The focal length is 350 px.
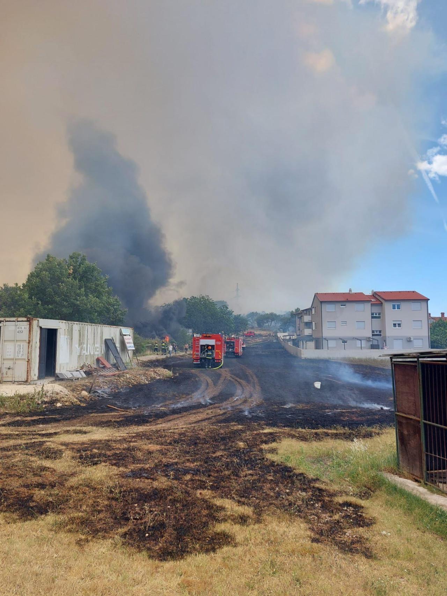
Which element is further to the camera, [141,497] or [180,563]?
[141,497]

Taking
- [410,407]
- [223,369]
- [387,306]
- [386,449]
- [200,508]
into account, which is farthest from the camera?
[387,306]

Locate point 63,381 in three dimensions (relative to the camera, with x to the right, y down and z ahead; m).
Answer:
(-9.44, 4.90, 20.67)

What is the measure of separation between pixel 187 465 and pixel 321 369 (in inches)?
1113

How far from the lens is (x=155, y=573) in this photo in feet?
15.1

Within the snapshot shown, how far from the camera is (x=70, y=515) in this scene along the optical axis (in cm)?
600

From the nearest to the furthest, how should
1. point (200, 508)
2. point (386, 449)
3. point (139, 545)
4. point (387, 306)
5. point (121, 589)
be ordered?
point (121, 589) → point (139, 545) → point (200, 508) → point (386, 449) → point (387, 306)

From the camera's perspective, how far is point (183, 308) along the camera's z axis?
7762cm

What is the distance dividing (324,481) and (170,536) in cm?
395

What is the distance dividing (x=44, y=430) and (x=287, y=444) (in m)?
8.06

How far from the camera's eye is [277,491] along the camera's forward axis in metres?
7.35

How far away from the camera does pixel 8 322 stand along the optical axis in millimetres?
18766

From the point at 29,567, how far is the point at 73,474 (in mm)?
3283

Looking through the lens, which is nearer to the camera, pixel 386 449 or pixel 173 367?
pixel 386 449

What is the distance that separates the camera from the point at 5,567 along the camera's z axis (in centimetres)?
456

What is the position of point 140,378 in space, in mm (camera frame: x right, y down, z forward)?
(-5731, 5515, 24172)

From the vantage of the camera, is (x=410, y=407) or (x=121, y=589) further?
(x=410, y=407)

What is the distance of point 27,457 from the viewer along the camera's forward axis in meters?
8.86

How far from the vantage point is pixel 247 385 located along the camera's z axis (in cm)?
2359

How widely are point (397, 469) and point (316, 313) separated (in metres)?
51.0

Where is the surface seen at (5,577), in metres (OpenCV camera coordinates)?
(-2.70, 3.47, 4.36)

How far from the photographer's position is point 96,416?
47.1 ft

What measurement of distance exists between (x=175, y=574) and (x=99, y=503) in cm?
254
